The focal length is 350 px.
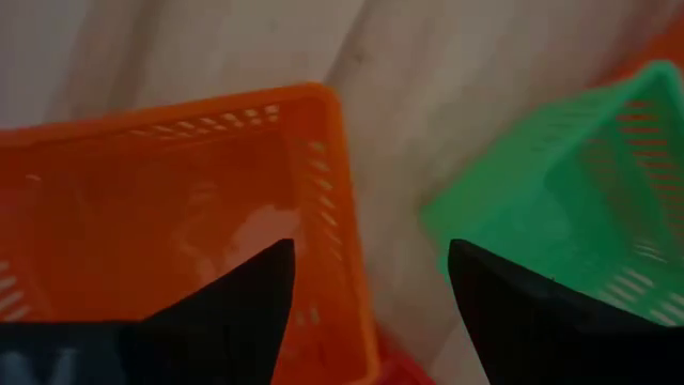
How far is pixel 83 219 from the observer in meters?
0.16

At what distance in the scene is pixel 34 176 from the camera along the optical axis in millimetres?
148

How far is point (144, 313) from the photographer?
6.72 inches

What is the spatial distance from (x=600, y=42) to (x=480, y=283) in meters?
0.19

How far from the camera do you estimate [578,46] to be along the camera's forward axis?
189 millimetres

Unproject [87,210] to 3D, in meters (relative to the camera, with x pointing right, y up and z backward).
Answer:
(-0.117, -0.006, -0.156)

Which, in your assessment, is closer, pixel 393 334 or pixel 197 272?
pixel 197 272

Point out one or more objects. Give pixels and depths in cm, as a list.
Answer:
- green basket (565, 203): 21.0 cm

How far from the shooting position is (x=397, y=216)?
0.632 ft

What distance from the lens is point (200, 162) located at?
16.1cm

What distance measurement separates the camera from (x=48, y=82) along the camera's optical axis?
141 mm

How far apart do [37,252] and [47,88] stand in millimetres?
73

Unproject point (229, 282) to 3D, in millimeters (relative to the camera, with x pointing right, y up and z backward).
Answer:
(-24, -18, -73)

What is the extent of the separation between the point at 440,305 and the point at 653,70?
15.5cm

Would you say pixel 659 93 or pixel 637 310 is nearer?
pixel 659 93

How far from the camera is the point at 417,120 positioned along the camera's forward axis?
180 mm

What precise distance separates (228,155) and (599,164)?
201mm
